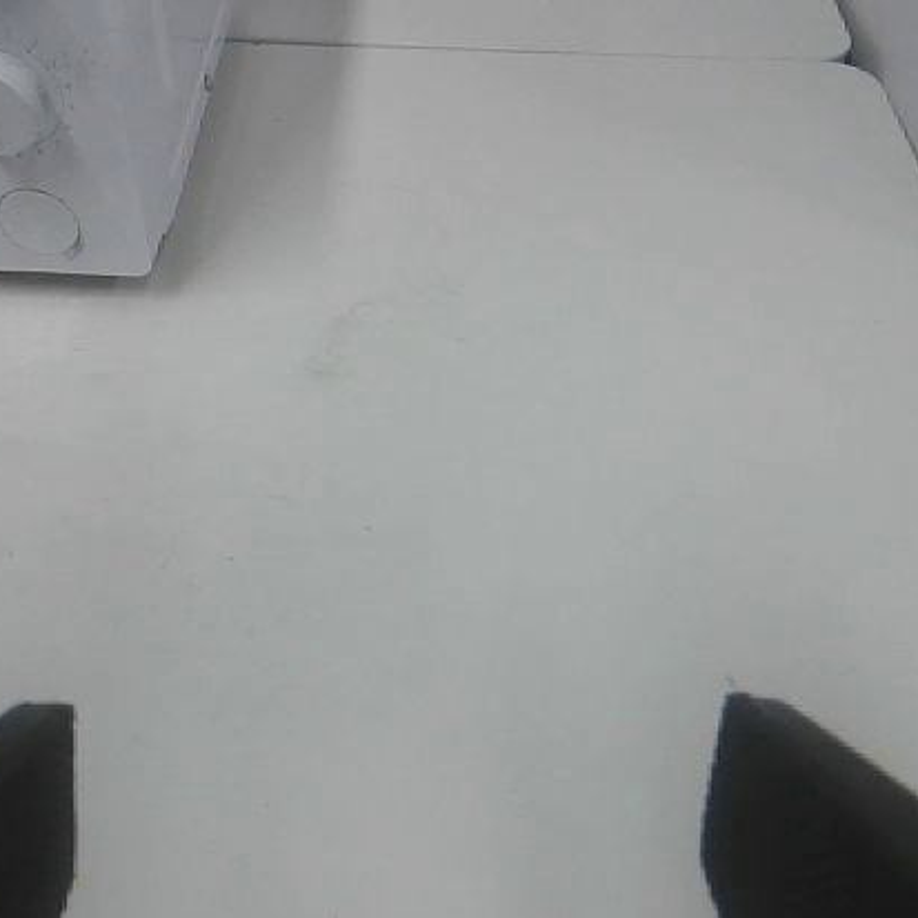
**Question:** In the image from the wrist camera, what shift lines the gripper up on the microwave at column 36, row 110?
[a] right by 132 mm; up by 55 mm
[b] left by 132 mm; down by 55 mm
[c] right by 132 mm; down by 55 mm
[d] left by 132 mm; up by 55 mm
**Answer:** [d] left by 132 mm; up by 55 mm

**Question:** Distance from the jaw tips to the microwave at column 36, row 110 along the approach axis?
[a] 969 mm
[b] 363 mm
[c] 593 mm
**Answer:** [b] 363 mm

